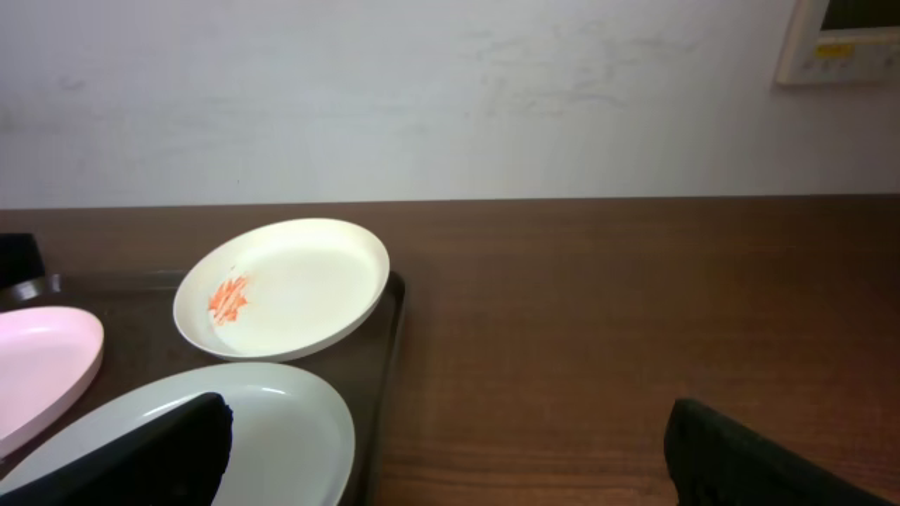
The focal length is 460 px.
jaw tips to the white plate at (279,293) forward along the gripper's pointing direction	30.2 centimeters
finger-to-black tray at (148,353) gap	37.9 centimeters
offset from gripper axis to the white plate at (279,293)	left by 15.9 centimeters and down by 14.3 centimeters
